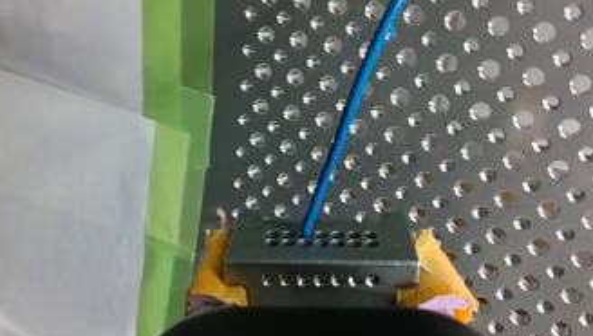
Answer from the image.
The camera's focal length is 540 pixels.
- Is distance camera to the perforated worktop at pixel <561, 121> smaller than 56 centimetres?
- yes
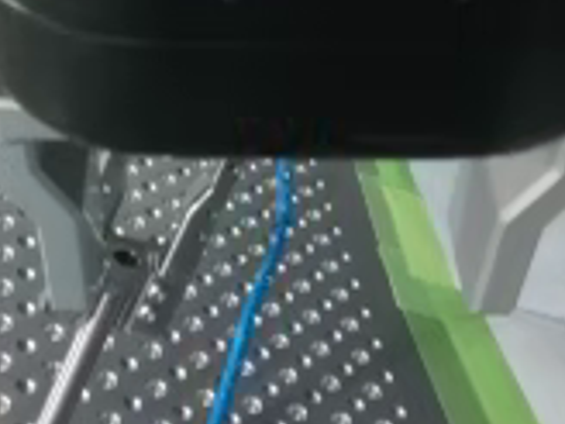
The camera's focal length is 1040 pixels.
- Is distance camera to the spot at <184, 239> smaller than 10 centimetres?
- no
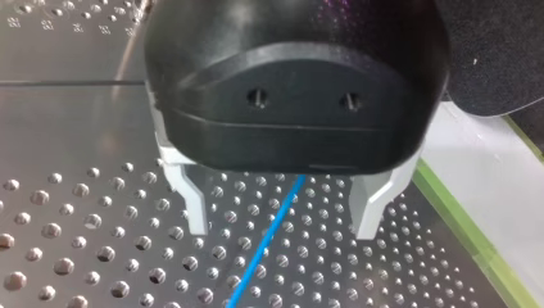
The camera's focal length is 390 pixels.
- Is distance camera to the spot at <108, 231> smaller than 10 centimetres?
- no
